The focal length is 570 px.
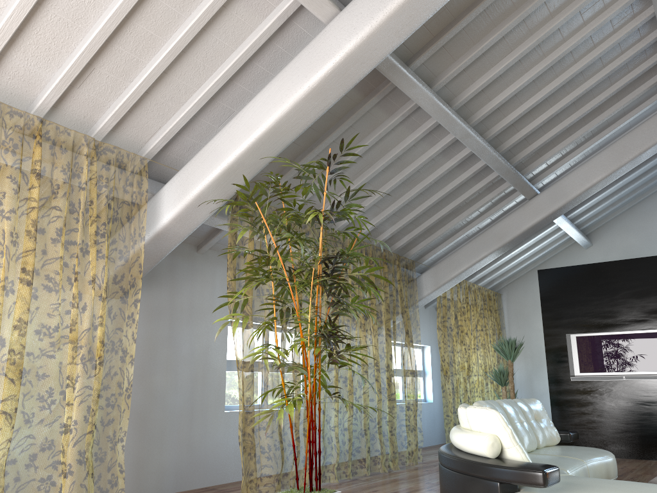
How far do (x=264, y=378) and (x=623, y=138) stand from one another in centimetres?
603

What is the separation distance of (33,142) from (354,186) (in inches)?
252

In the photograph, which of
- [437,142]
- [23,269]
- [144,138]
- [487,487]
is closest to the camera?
[487,487]

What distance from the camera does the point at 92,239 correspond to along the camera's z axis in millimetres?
14990

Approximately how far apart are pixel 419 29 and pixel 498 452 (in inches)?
122

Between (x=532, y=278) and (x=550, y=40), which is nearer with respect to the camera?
(x=550, y=40)

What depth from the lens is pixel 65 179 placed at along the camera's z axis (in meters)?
9.20

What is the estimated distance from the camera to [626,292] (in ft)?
25.4

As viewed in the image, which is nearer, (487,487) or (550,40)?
(487,487)

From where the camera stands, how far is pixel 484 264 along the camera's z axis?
24.7 feet

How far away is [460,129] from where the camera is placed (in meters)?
5.29

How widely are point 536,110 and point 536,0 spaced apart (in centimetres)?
163

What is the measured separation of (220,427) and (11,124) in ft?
22.3

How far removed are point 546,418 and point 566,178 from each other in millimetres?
3146

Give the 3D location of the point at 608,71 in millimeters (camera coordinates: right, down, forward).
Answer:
(2857, -1784, 5805)

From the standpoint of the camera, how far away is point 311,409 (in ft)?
11.6

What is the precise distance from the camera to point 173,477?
16.7ft

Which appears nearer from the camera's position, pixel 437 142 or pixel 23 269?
pixel 437 142

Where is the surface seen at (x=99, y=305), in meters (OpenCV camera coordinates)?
(-3.56, 0.92, 8.84)

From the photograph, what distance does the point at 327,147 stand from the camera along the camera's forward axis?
5204 millimetres

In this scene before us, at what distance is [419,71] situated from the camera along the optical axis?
4820 mm

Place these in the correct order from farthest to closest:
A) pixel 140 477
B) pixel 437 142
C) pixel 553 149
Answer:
pixel 553 149
pixel 437 142
pixel 140 477

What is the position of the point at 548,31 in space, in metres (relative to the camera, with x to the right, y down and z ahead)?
(1.90, -1.86, 4.92)
